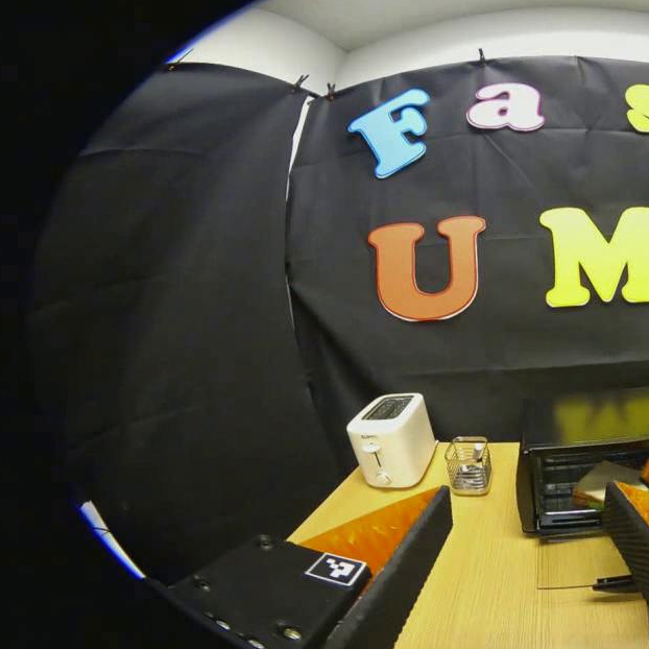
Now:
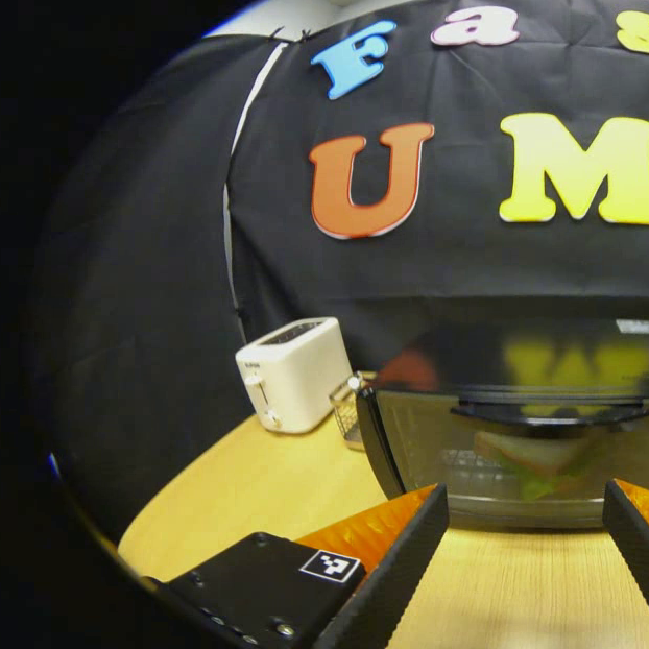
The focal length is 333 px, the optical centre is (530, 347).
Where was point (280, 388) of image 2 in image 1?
[394, 454]
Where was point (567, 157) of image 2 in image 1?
[595, 249]
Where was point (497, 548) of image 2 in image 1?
[599, 544]
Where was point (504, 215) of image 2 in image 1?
[550, 302]
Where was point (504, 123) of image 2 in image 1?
[543, 218]
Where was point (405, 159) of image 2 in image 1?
[463, 251]
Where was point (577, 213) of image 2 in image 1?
[606, 297]
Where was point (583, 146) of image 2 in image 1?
[607, 238]
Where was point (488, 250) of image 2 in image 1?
[539, 331]
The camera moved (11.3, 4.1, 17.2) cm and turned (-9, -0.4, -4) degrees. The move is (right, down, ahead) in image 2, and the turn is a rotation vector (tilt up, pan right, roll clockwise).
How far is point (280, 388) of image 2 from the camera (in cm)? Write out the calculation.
Same point in image 1: (394, 454)
Lens distortion: too large to triangulate
Estimated depth ≈ 37.6 cm
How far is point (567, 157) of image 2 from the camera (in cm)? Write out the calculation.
Same point in image 1: (595, 249)
Lens distortion: too large to triangulate
Estimated depth ≈ 53.4 cm
